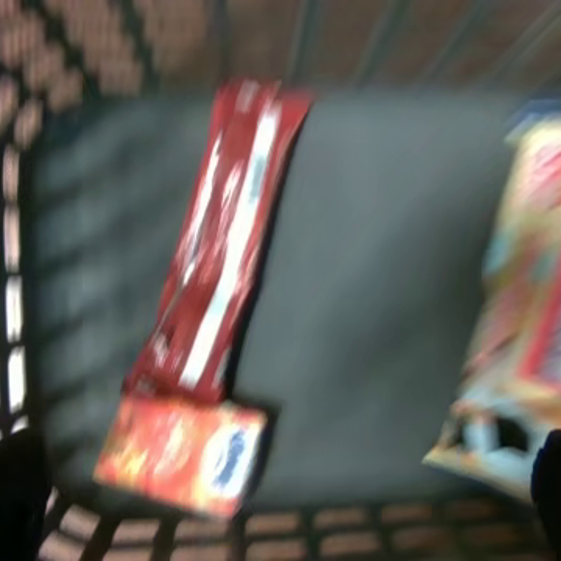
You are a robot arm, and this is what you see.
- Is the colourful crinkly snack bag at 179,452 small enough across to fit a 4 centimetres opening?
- Nope
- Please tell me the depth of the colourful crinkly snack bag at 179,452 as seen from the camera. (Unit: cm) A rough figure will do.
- Around 25 centimetres
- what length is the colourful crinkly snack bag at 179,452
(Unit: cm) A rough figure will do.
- Around 7 centimetres
